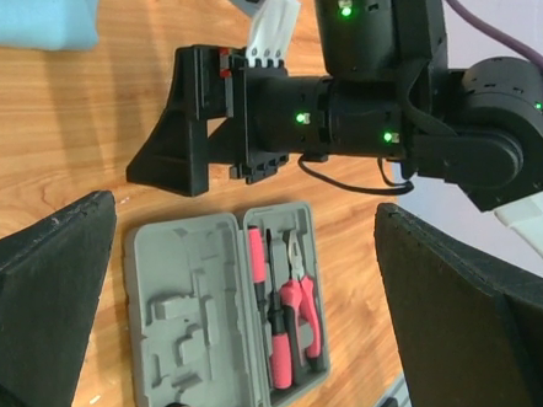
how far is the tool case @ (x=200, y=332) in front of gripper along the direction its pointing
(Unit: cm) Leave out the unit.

6.2

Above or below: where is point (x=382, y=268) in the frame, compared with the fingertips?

below

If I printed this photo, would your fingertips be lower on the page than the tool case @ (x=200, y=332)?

no

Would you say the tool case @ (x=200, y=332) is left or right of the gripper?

left

